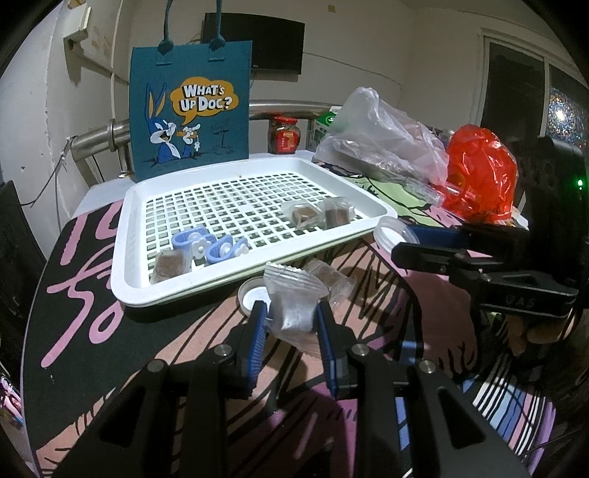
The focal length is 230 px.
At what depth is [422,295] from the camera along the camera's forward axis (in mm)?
202

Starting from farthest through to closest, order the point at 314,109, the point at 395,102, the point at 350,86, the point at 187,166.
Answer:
the point at 395,102
the point at 350,86
the point at 314,109
the point at 187,166

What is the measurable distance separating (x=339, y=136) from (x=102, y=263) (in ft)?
1.716

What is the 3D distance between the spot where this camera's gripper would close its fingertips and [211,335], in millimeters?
73

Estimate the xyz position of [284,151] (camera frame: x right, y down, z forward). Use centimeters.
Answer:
(-1.9, -25.9, 56.6)

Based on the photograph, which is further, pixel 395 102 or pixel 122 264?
pixel 395 102

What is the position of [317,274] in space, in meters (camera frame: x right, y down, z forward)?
(0.022, 0.023, 0.196)

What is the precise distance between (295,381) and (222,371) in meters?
0.083

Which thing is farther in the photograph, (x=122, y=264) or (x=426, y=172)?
(x=426, y=172)

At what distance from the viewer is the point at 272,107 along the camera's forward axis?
536mm

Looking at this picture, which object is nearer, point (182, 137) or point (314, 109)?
point (182, 137)

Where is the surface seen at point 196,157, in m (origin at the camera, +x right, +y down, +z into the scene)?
(-0.203, -0.194, 0.426)

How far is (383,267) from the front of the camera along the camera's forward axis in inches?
9.23

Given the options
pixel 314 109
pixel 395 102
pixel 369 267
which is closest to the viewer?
pixel 369 267

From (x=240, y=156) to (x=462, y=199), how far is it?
0.492 metres

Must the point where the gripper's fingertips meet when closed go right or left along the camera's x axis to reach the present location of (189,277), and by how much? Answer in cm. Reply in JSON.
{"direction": "left", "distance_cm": 7.3}

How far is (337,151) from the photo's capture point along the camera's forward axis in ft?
1.529

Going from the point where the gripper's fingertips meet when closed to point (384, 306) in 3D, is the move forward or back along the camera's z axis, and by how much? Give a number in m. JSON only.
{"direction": "forward", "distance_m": 0.060}

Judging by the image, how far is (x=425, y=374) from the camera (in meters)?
0.060

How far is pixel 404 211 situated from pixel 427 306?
0.202m

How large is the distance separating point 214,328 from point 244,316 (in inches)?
1.05

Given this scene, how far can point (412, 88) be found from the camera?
70.96 inches

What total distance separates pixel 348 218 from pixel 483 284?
17.7 cm

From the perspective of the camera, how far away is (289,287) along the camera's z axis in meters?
0.122

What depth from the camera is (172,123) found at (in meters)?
0.361

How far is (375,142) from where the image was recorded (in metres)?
0.444

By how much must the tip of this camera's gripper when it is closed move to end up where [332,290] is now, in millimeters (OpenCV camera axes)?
(33, 0, 51)
